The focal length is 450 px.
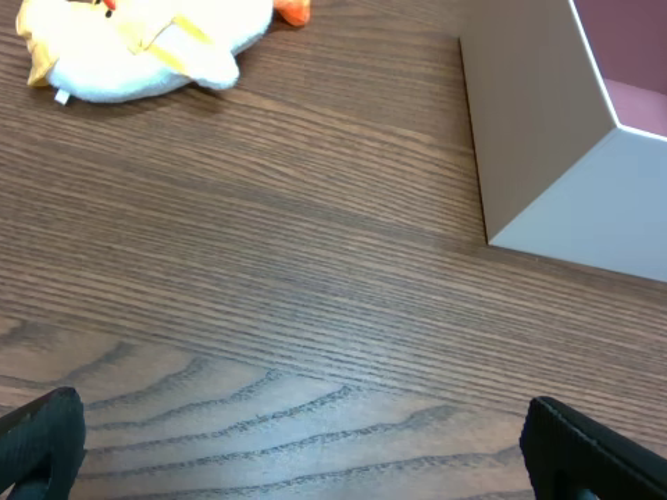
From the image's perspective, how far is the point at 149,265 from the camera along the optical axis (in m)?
0.192

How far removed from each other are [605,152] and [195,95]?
202 millimetres

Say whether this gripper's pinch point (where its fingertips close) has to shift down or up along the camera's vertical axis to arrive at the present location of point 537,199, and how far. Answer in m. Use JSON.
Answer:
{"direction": "up", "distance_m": 0.058}

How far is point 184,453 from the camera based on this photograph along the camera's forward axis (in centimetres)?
16.0

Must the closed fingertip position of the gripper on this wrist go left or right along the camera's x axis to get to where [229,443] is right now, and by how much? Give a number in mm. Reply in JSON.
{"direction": "left", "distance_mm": 32}

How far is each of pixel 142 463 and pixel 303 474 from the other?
5.8 cm

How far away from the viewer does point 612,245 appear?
0.798 ft

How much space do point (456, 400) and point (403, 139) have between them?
15.3 centimetres

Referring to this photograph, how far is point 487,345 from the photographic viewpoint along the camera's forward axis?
21.9 cm

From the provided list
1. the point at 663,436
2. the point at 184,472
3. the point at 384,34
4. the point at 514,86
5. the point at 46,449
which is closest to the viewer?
the point at 46,449

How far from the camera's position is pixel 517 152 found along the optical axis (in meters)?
0.243

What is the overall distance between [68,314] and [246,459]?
0.294 feet

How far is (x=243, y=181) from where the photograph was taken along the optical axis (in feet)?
0.749

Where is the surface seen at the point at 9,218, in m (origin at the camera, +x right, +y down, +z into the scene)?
(-0.139, -0.013, 0.184)

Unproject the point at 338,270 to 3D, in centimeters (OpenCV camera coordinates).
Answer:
(0.2, 1.0, 21.7)

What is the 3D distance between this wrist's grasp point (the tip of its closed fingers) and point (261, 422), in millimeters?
87

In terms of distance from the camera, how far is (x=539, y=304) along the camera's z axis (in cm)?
24.0

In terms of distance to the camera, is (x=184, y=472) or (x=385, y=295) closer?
(x=184, y=472)

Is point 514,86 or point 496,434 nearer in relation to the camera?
point 496,434

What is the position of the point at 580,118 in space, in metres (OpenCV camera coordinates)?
(0.104, -0.055, 0.196)

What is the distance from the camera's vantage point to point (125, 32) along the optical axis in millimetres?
209

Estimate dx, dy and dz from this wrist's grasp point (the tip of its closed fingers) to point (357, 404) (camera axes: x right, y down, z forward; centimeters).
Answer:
(1.6, 3.0, 9.2)

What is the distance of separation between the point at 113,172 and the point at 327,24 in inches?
7.46

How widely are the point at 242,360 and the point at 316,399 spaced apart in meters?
0.034

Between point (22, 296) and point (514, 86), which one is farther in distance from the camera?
point (514, 86)

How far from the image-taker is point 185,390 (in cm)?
17.1

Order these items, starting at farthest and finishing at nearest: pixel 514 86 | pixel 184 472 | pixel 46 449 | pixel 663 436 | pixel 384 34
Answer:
pixel 384 34 > pixel 514 86 > pixel 663 436 > pixel 184 472 > pixel 46 449
